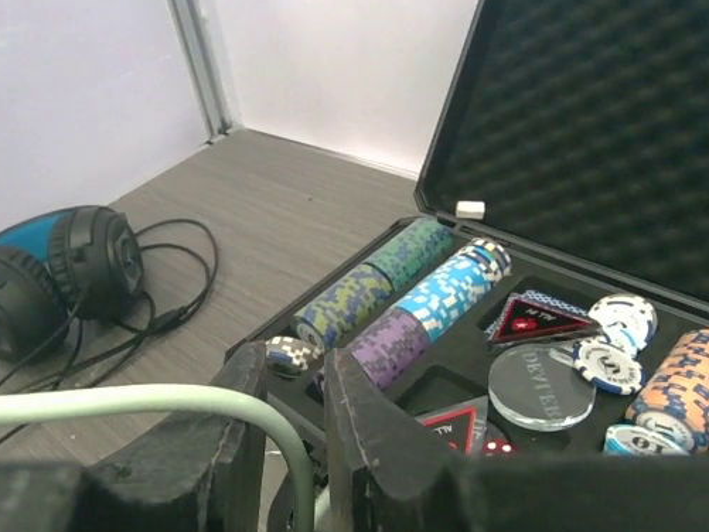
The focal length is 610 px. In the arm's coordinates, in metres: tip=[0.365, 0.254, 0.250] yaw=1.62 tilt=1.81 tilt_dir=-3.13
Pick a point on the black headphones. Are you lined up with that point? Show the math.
Black headphones: at (51, 272)
Spot straight below the gripper: below the picture
Offset right in the picture ≈ -0.232 m
Offset up in the picture ≈ 0.308 m
Picture right, in the arm's axes = (cos(yaw), sin(yaw)) = (cos(1.62), sin(1.62)) = (-0.049, 0.999)
Picture up, in the arm's axes = (-sin(yaw), cos(yaw)) = (-0.999, -0.049)
Move = offset right * picture right + offset up * picture up = -0.232 * (-0.049, 0.999) + 0.308 * (-0.999, -0.049) = (-0.296, -0.247) m
New position = tip + move = (0.365, 0.254) + (-0.296, -0.247) = (0.069, 0.007) m
Length of the move = sqrt((-0.296)^2 + (-0.247)^2) = 0.386 m
Lined up (within 0.02 m)? 0.386 >= 0.02, so no
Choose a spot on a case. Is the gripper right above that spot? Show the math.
Case: at (672, 135)
Spot straight below the gripper: below the picture
Offset right in the picture ≈ 0.237 m
Offset up in the picture ≈ 0.273 m
Picture right, in the arm's axes = (cos(yaw), sin(yaw)) = (cos(1.62), sin(1.62)) = (-0.049, 0.999)
Picture up, in the arm's axes = (-sin(yaw), cos(yaw)) = (-0.999, -0.049)
Move = offset right * picture right + offset up * picture up = 0.237 * (-0.049, 0.999) + 0.273 * (-0.999, -0.049) = (-0.284, 0.223) m
New position = tip + move = (0.365, 0.254) + (-0.284, 0.223) = (0.081, 0.477) m
Length of the move = sqrt((-0.284)^2 + 0.223^2) = 0.361 m
Lined up (within 0.02 m)? 0.361 >= 0.02, so no
